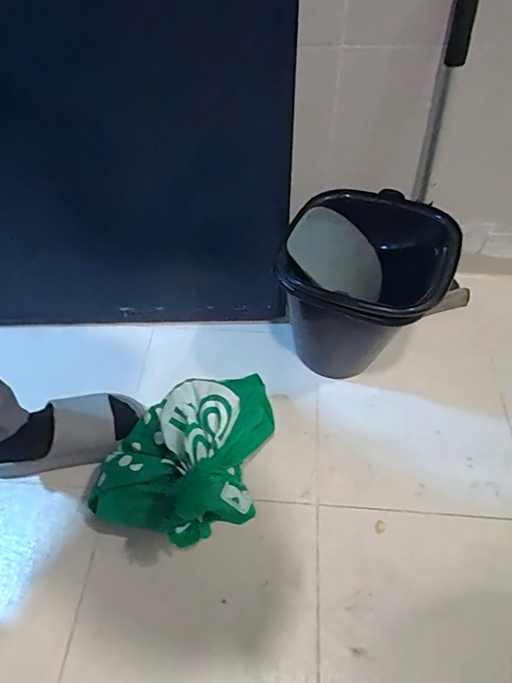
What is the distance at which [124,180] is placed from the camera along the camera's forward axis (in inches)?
27.34

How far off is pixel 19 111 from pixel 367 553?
0.814 m

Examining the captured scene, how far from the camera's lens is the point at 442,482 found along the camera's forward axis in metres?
0.628

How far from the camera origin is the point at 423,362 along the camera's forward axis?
0.770 metres

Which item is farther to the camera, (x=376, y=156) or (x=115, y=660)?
(x=376, y=156)

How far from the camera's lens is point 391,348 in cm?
77.8

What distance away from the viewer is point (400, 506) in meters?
0.610

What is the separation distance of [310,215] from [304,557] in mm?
471

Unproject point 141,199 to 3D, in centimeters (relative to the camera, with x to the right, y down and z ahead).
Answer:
(-18.3, -22.8, 70.5)

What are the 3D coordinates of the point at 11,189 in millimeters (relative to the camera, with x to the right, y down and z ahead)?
(-425, -265, 763)

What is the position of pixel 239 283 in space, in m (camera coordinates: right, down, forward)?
(-0.028, -0.098, 0.748)

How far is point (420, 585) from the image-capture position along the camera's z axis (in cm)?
55.2

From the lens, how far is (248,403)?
24.00 inches

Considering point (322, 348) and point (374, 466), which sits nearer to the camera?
point (374, 466)

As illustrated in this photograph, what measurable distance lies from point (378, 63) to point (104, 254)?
0.536 m

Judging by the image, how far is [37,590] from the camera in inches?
22.20

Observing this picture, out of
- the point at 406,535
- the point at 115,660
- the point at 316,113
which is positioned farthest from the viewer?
the point at 316,113

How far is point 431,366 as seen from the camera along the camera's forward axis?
30.15 inches

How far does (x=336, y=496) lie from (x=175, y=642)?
0.890ft

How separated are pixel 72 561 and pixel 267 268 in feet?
1.638

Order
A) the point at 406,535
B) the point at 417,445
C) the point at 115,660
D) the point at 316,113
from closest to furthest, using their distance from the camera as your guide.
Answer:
the point at 115,660, the point at 406,535, the point at 417,445, the point at 316,113

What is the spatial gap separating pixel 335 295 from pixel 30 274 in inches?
24.45
